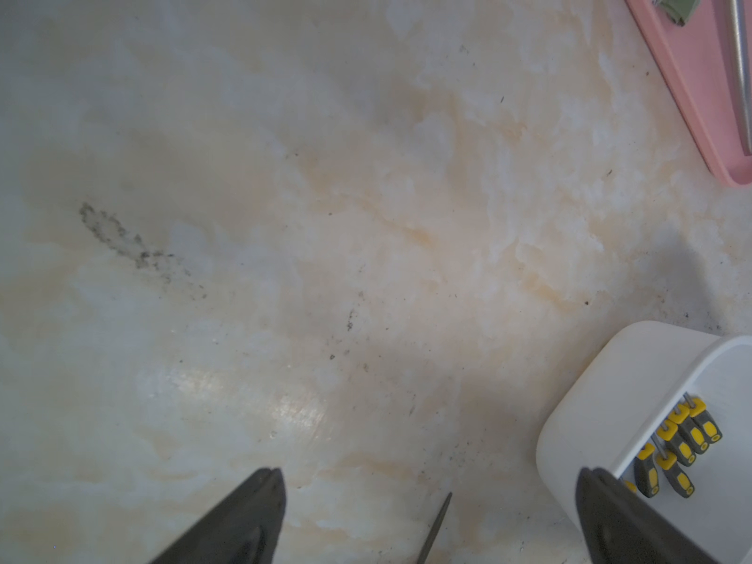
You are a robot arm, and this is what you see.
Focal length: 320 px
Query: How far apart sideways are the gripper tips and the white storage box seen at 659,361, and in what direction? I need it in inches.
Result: 5.7 in right.
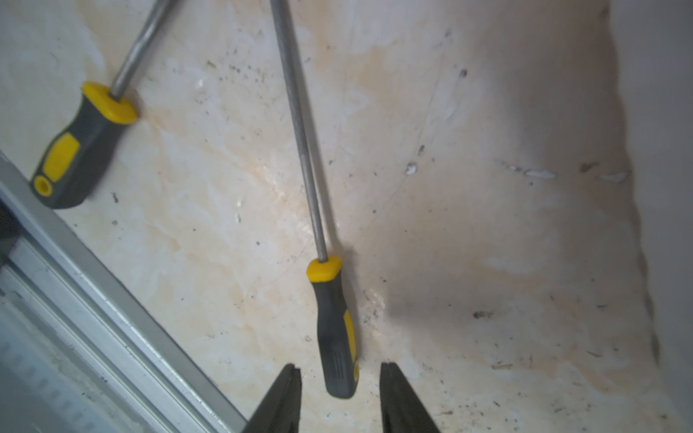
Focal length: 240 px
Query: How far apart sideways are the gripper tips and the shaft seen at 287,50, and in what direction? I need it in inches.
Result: 0.8 in left.
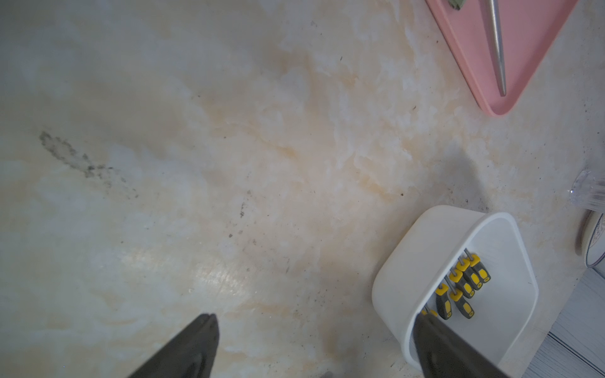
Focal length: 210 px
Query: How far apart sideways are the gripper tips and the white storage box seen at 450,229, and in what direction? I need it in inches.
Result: 5.2 in right.
